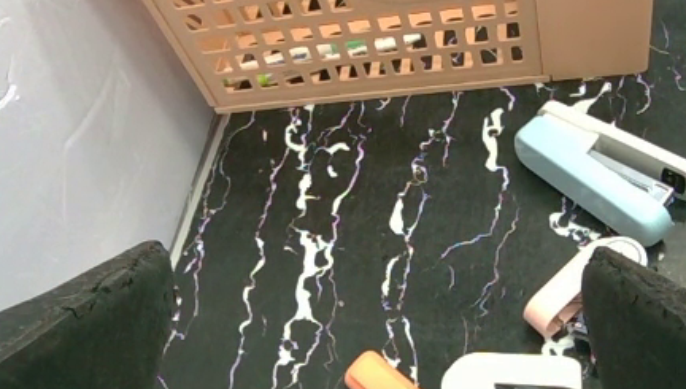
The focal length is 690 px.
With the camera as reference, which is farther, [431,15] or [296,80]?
[296,80]

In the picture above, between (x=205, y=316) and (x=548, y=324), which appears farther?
(x=205, y=316)

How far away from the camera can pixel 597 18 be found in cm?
41.0

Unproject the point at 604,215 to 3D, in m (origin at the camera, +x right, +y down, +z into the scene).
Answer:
(0.147, 0.012, 0.378)

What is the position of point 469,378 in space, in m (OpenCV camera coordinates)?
(0.062, 0.090, 0.335)

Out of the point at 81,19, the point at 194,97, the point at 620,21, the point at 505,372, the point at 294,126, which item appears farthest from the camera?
the point at 194,97

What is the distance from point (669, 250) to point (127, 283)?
0.328m

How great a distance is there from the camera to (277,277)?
43.5 cm

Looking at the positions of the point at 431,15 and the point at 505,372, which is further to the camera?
the point at 431,15

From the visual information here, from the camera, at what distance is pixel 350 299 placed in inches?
16.17

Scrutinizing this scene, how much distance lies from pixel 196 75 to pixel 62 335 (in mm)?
425

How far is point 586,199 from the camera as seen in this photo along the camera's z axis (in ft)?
1.255

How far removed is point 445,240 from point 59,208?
23.2cm

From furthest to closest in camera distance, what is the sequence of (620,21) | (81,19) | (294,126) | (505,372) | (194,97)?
(194,97)
(294,126)
(81,19)
(620,21)
(505,372)

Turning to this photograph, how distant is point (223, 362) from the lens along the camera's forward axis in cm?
41.3

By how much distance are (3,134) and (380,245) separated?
0.725 feet

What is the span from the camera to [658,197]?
0.362 meters

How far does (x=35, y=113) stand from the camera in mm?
402

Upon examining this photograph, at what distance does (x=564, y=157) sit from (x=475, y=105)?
0.096m

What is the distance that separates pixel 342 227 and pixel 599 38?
204 millimetres

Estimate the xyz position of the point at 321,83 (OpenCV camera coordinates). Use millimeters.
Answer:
(-15, -81, 499)

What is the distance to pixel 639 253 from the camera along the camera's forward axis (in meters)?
0.343

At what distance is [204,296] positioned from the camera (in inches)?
17.51
